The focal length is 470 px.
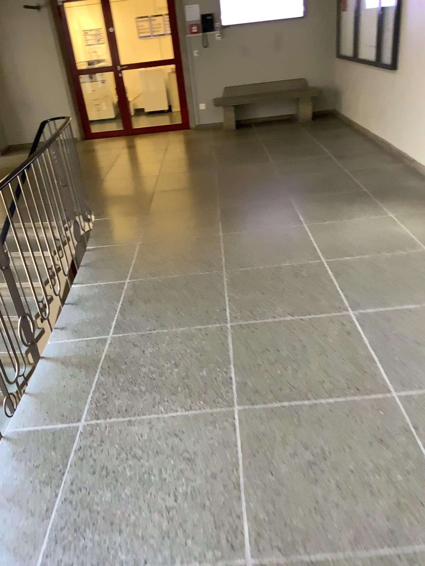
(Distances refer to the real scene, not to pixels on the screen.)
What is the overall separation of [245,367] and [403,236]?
181cm

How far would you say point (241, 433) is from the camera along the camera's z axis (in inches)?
75.9

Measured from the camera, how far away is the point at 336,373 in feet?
7.19

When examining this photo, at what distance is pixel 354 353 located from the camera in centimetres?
231

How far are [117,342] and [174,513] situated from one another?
1157 millimetres

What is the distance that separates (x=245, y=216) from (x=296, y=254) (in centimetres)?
90

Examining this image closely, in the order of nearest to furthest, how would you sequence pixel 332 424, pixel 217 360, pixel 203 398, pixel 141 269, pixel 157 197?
pixel 332 424 → pixel 203 398 → pixel 217 360 → pixel 141 269 → pixel 157 197

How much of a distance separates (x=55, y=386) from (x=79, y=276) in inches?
48.2

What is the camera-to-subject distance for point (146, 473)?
5.94ft

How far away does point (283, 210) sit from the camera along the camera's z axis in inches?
164

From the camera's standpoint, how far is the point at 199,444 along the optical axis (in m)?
1.91

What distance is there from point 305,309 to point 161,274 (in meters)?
1.10

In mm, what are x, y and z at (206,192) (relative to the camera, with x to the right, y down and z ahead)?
(-58, -872, 4848)

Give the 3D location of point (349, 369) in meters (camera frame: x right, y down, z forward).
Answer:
(0.65, 0.43, 2.21)

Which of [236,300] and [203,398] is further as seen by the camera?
[236,300]

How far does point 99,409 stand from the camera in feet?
7.06

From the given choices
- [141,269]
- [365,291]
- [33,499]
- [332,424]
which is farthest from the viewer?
[141,269]

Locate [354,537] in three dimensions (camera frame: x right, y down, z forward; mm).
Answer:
(455, 831, 1498)

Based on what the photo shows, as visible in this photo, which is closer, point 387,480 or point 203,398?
point 387,480

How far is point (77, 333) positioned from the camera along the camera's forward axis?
275cm

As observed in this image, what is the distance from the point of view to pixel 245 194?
464 cm

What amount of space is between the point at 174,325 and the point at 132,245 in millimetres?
1296

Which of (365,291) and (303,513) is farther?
(365,291)
